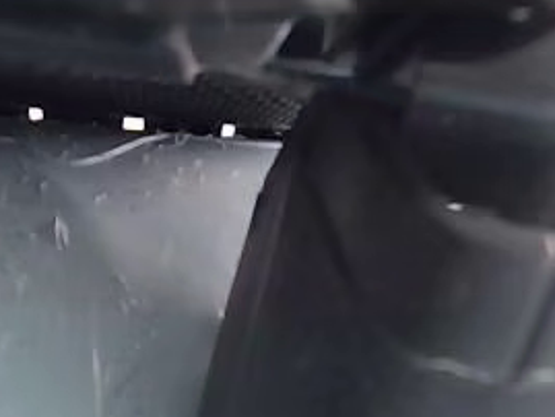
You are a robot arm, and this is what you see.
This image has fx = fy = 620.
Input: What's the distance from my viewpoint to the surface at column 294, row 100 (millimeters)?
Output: The depth is 76 millimeters.
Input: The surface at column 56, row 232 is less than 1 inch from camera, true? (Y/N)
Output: N
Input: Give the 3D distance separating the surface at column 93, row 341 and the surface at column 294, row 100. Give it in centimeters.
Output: Approximately 3.9 centimeters.
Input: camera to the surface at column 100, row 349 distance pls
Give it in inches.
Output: It's about 3.0 inches away.
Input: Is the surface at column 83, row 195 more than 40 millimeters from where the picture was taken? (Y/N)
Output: Y
